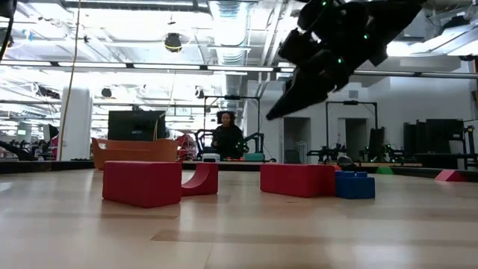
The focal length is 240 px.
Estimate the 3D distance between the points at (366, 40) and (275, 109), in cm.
17.8
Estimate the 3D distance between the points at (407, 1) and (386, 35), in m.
0.051
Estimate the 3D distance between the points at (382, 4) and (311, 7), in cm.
10.2
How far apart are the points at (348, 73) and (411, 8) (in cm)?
18.4
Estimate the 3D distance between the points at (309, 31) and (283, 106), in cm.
11.6
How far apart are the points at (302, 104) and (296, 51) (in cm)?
8.7
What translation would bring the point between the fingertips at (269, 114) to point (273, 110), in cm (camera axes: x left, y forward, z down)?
-0.4, -2.1, -0.4
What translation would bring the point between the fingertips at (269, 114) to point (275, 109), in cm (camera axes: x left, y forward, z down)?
-0.7, -2.2, -0.6
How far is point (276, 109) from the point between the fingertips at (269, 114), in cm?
2.5
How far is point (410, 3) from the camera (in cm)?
37.5
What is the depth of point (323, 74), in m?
0.329
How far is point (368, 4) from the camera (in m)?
0.375
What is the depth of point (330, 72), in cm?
30.6
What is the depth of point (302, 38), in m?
0.360
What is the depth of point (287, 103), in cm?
36.8
